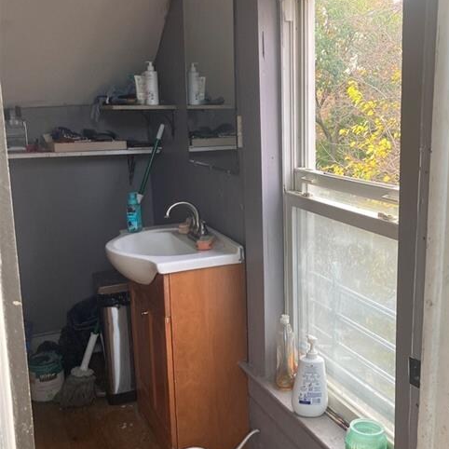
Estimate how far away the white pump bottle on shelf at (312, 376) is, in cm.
182.6
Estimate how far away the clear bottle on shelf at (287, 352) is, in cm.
202.7
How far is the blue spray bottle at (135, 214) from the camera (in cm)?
259.8
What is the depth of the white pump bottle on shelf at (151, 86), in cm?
276.2
